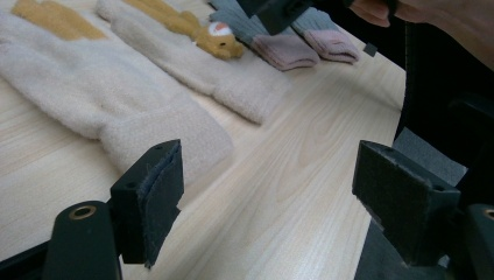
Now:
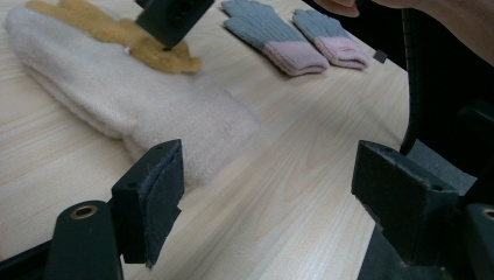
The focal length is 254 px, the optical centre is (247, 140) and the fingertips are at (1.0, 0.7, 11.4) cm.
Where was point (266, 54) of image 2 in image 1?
[254, 48]
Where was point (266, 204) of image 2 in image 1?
[257, 206]
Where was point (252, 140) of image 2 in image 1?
[241, 138]
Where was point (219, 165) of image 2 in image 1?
[212, 165]
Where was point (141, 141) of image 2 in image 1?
[123, 143]
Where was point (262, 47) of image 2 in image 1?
[250, 41]
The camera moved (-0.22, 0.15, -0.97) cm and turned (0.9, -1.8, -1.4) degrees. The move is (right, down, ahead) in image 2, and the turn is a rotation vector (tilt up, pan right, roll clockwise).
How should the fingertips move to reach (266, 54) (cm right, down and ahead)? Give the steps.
In image 1: (254, 48)
Lens distortion: small
Corrected for the turn = (254, 48) rotated by (-0.9, 1.8, 1.4) degrees = (264, 53)
Parallax in x = 264 − 266 = -2 px, too small to triangulate
Depth by eye ≈ 29.8 cm
Right of the camera = (x − centre x) × depth / focal length = (266 − 247) × 29.8 / 254 = 2.2 cm
Down from the camera = (y − centre y) × depth / focal length = (54 − 140) × 29.8 / 254 = -10.1 cm
Offset = (right, down, depth) − fingertips = (2.2, -10.1, 29.8) − (1.0, 0.7, 11.4) = (1.2, -10.8, 18.4) cm
Is that point where the fingertips would close? no
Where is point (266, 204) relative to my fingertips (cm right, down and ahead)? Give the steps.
In image 1: (257, 206)
Lens distortion: small
Corrected for the turn = (257, 206) rotated by (-0.9, 1.8, 1.4) degrees = (263, 211)
Parallax in y = 211 − 204 = 7 px, too small to triangulate
Depth by eye ≈ 18.0 cm
Right of the camera = (x − centre x) × depth / focal length = (266 − 247) × 18.0 / 254 = 1.3 cm
Down from the camera = (y − centre y) × depth / focal length = (204 − 140) × 18.0 / 254 = 4.5 cm
Offset = (right, down, depth) − fingertips = (1.3, 4.5, 18.0) − (1.0, 0.7, 11.4) = (0.3, 3.8, 6.6) cm
Is that point where the fingertips would close? no
